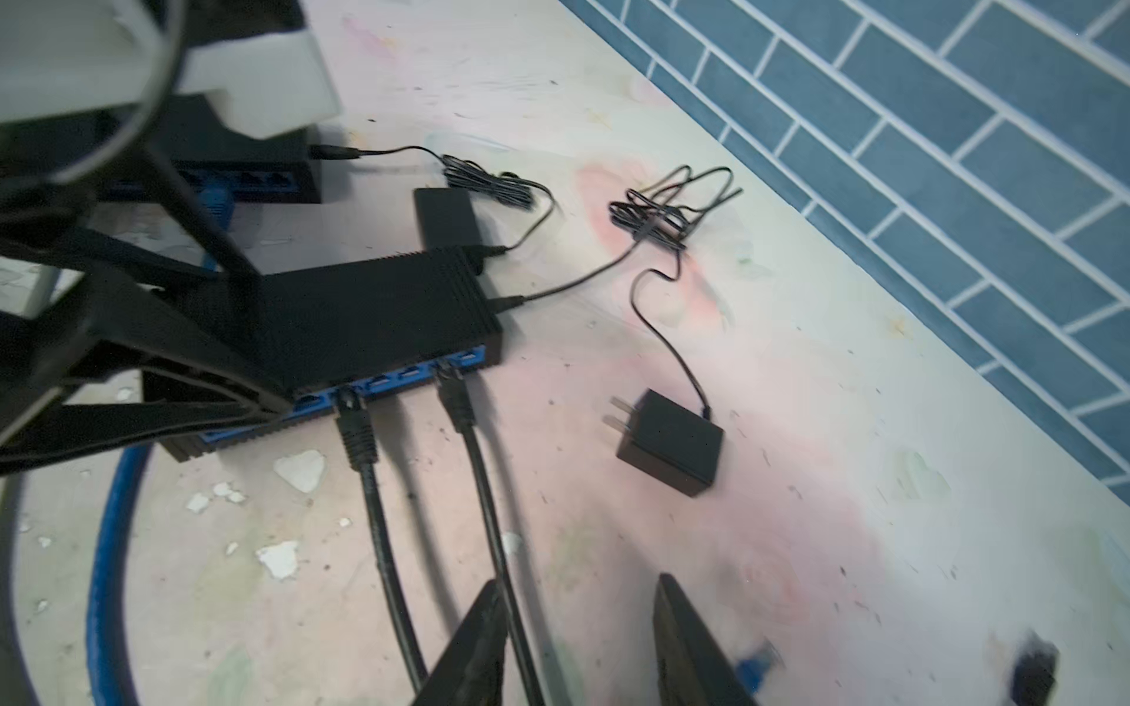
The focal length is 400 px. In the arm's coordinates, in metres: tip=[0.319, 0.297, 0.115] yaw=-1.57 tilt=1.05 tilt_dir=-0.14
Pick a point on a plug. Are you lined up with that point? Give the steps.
Plug: at (672, 442)
Where the gripper would land if lowered vertically: (518, 618)
Error right in the image ≈ 0.073 m
Error up in the image ≈ 0.074 m
Image right, in the arm's axes = (cos(yaw), sin(yaw)) = (cos(-1.57), sin(-1.57)) = (0.001, -1.000)
Image up, in the arm's axes = (-sin(yaw), cos(yaw)) = (1.000, 0.001)
Move = error right · image right + error up · image up = 0.073 · (0.001, -1.000) + 0.074 · (1.000, 0.001) = (0.074, -0.073) m
Target = tip + move = (0.319, 0.297) + (0.074, -0.073) = (0.393, 0.224) m
Length of the move = √(0.074² + (-0.073)²) = 0.104 m
Lined up (within 0.02 m)? 0.104 ≥ 0.02, so no
